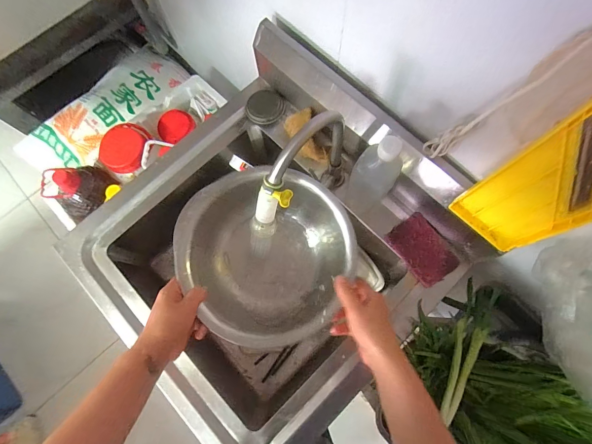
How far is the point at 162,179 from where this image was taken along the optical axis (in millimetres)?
677

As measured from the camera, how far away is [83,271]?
0.640 metres

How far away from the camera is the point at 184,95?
107.9cm

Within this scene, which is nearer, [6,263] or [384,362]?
[384,362]

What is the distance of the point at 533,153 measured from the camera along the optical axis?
1.125ft

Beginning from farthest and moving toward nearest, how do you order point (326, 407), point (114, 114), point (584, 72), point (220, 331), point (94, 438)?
point (114, 114) → point (326, 407) → point (220, 331) → point (94, 438) → point (584, 72)

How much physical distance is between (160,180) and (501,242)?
62.5cm

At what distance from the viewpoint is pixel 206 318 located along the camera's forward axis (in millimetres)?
479

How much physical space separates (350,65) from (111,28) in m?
1.172

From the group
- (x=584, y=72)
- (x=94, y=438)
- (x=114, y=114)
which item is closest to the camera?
(x=584, y=72)

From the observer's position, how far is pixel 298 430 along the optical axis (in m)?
0.543

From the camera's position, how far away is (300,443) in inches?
21.15

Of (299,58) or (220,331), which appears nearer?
(220,331)

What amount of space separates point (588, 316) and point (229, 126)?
2.268ft

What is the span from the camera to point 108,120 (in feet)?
4.046

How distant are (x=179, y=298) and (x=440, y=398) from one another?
45.9cm

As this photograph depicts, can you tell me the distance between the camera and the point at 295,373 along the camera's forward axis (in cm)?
74.9

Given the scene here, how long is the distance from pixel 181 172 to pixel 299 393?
488mm

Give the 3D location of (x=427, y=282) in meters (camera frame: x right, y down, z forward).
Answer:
(0.240, 0.111, 0.595)

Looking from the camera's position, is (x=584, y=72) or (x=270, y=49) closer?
(x=584, y=72)

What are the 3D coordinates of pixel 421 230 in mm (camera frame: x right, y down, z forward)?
(236, 16, 613)

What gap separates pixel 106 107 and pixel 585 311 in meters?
1.485

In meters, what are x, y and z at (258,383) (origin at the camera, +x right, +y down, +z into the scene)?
(-0.086, 0.371, 0.748)
